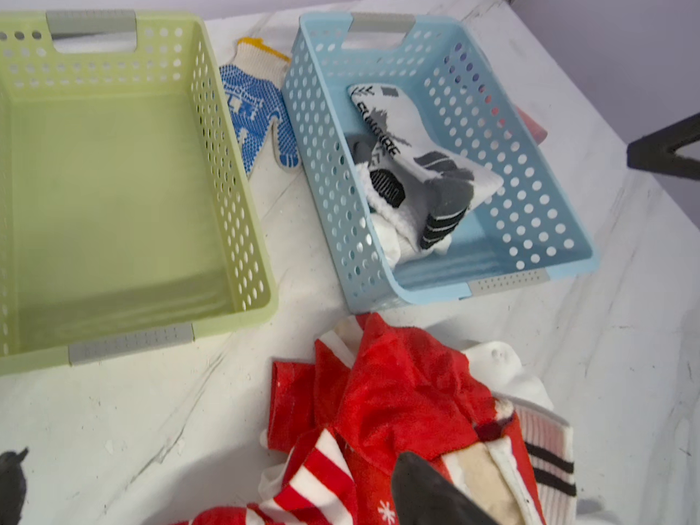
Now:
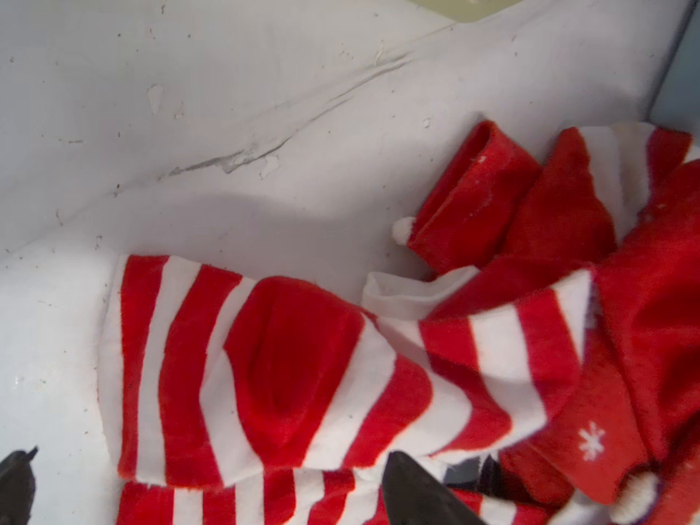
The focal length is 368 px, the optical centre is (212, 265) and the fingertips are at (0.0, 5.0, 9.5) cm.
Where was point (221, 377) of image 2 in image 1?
out of view
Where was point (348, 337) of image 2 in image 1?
out of view
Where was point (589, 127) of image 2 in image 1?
[324, 334]
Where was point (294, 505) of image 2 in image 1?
out of view
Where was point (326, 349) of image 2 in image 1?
out of view
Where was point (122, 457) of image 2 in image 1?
out of view
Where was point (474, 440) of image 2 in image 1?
out of view
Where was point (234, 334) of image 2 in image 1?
out of view
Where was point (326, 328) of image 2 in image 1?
out of view
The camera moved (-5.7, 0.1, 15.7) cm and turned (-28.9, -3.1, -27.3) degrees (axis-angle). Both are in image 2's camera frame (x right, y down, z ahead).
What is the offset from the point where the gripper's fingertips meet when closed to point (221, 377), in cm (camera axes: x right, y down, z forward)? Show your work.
In image 1: out of view, so can't triangulate
Estimated depth ≈ 12.2 cm
Right of the camera ≈ 0.3 cm
Down from the camera ≈ 3.5 cm
From the fingertips = (right, down, depth) − fingertips = (0.3, 3.5, 12.2) − (0.0, 5.0, 9.5) = (0.3, -1.5, 2.7) cm
Is that point where the fingertips would close? no
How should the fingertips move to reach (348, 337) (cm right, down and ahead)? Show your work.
In image 1: out of view, so can't triangulate
Estimated depth ≈ 12.0 cm
Right of the camera ≈ 4.4 cm
Down from the camera ≈ 2.2 cm
From the fingertips = (right, down, depth) − fingertips = (4.4, 2.2, 12.0) − (0.0, 5.0, 9.5) = (4.4, -2.8, 2.5) cm
Is that point where the fingertips would close? no
